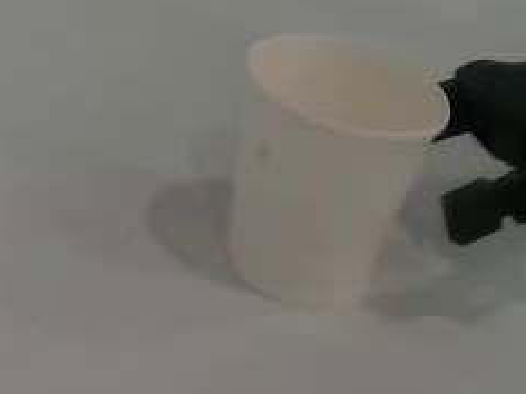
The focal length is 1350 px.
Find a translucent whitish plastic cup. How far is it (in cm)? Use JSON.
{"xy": [344, 143], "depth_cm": 45.2}
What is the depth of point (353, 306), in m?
0.504
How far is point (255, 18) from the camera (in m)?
0.706
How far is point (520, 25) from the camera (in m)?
0.769
